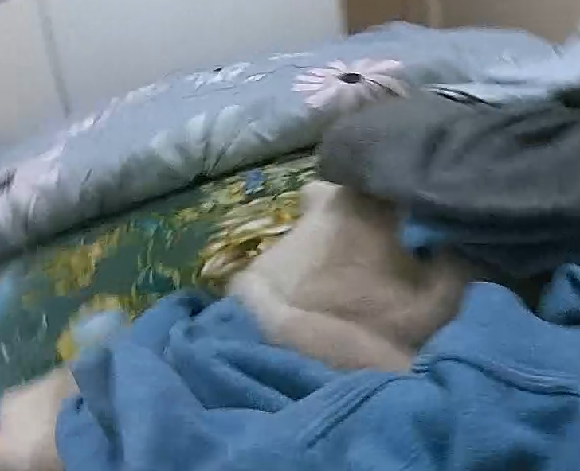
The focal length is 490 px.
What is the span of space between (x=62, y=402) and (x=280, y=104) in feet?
1.337

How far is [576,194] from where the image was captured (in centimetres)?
13.4

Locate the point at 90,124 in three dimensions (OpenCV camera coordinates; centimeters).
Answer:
(-29.2, -17.5, 66.4)

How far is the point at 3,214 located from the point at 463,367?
1.870ft

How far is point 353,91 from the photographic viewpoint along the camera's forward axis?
554 millimetres

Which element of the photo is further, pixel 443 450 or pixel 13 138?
pixel 13 138

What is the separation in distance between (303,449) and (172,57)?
1761 millimetres

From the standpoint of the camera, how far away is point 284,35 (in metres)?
1.721

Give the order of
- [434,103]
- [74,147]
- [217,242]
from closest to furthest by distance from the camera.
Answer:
1. [434,103]
2. [217,242]
3. [74,147]

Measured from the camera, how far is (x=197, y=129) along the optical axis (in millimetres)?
549

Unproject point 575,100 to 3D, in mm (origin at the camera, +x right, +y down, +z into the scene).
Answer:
(117, -67, 183)

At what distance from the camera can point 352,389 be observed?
11.5cm

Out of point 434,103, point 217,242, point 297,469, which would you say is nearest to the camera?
point 297,469

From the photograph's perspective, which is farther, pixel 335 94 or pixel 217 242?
pixel 335 94

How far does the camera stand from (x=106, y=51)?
5.179 feet

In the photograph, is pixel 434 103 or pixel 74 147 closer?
pixel 434 103

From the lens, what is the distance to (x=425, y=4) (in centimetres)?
309.7

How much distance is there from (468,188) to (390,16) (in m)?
3.522

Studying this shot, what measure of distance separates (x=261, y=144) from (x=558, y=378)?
1.568 ft

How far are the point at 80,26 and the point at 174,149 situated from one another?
1343 millimetres

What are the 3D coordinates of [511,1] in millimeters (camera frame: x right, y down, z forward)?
(1090, -1375, 2298)

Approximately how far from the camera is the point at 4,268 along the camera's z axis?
0.519 meters

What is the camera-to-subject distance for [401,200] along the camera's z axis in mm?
172
